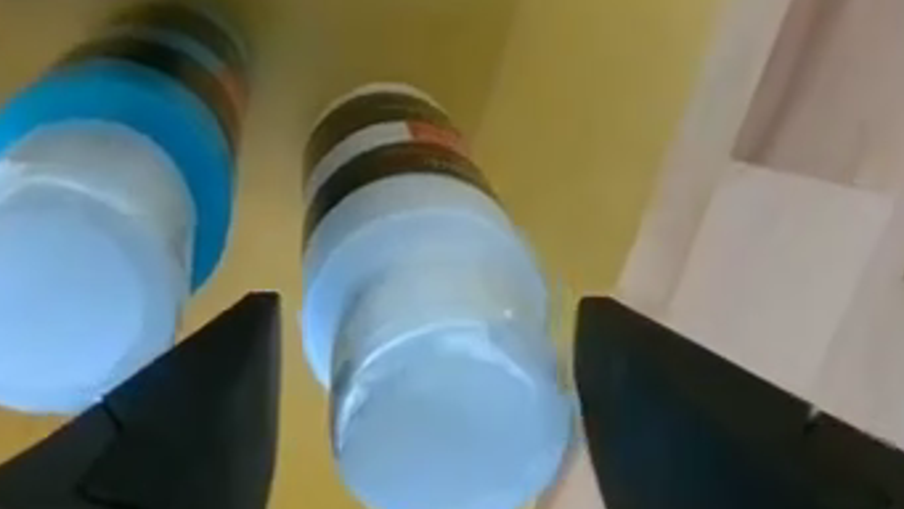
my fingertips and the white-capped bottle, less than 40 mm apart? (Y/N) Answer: Y
